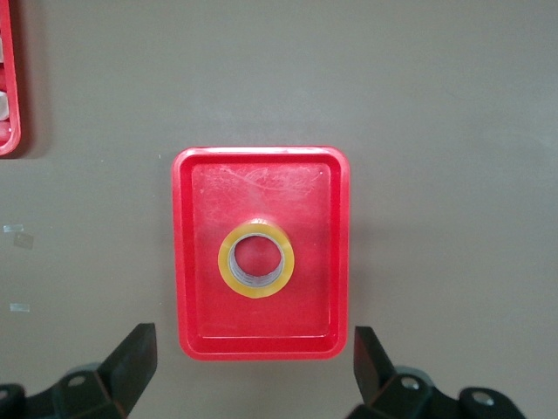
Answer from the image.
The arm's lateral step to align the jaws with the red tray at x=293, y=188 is 1.3 inches to the right.
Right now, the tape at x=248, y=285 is 13.5 inches from the gripper tips.
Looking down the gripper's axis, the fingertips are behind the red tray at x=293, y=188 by 14.9 inches.
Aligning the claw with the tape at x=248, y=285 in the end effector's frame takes 1.3 inches to the left and 3.5 inches down.
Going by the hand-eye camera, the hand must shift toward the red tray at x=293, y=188 up.
